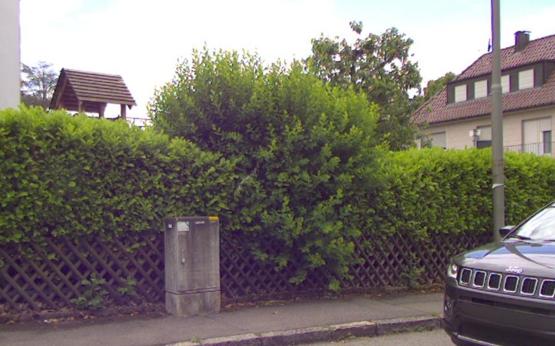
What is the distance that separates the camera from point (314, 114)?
26.1 ft

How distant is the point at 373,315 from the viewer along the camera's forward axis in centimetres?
715

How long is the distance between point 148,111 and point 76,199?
246 centimetres

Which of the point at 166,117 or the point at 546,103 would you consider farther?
the point at 546,103

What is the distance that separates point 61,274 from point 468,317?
426 centimetres

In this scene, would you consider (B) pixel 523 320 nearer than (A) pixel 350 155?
Yes

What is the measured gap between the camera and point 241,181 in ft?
25.6

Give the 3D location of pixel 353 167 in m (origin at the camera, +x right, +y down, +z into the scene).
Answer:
(1.04, -0.08, 8.69)

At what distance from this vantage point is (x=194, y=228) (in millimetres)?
6860

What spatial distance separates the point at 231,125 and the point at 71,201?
98.4 inches

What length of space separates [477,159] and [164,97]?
18.9 feet

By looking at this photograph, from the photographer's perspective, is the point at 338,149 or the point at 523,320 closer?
the point at 523,320

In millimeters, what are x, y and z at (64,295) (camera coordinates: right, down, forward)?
(-2403, 1331, 6314)

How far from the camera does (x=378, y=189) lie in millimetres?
9420

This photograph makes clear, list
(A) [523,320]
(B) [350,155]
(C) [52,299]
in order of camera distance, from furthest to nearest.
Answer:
(B) [350,155] > (C) [52,299] > (A) [523,320]

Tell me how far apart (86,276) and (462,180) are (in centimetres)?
671

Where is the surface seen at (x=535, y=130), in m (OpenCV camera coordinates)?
(12.91, -2.03, 32.80)

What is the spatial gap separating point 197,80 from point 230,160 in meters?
1.12

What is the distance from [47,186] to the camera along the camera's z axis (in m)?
6.31

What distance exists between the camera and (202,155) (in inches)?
299

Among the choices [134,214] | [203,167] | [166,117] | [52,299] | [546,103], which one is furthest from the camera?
[546,103]

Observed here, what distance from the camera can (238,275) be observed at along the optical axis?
783cm

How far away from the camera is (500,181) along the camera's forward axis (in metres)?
11.2
